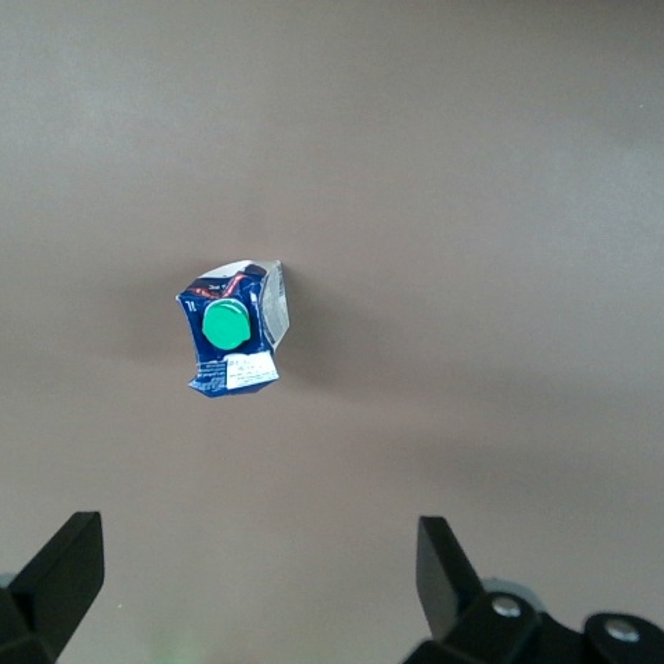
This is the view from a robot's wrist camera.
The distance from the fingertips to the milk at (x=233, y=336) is 0.211 meters.
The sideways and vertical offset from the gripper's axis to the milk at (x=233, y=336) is 0.033 meters left and 0.034 meters up.
